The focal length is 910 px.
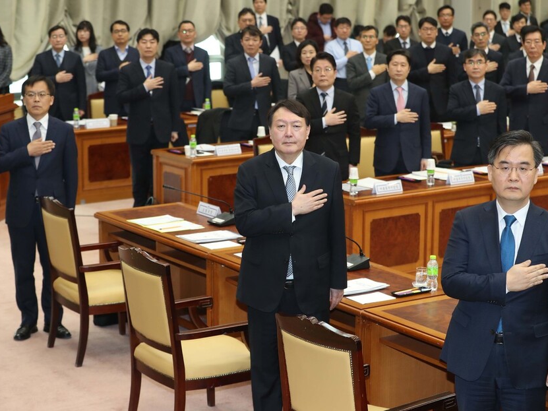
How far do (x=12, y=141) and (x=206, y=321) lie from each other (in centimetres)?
151

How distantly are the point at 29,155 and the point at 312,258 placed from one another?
2101 mm

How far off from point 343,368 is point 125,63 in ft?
22.9

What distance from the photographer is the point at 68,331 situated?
5.19 meters

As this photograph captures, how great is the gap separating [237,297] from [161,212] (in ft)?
6.44

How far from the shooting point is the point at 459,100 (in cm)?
689

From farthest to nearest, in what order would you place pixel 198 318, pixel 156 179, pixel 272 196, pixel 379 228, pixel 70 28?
pixel 70 28
pixel 156 179
pixel 379 228
pixel 198 318
pixel 272 196

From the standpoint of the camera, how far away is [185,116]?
9246mm

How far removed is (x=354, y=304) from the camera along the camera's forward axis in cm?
369

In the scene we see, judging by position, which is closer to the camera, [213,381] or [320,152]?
[213,381]

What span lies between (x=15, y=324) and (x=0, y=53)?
193 inches

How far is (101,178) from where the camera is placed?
864 centimetres

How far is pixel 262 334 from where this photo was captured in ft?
11.7

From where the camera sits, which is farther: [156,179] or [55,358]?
[156,179]

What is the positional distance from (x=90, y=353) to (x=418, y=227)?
7.54ft

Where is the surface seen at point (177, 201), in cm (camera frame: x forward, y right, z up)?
(690, -73, 3)

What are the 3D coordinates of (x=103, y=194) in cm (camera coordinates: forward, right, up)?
(866, -163, 10)

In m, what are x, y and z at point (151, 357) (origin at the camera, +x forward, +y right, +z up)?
(3.82, -0.52, -0.64)

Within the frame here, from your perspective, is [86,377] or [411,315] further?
[86,377]

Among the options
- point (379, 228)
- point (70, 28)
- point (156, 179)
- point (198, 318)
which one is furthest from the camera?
point (70, 28)

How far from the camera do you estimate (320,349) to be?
2.78 m

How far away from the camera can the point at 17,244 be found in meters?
5.03

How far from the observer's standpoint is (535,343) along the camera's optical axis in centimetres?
274
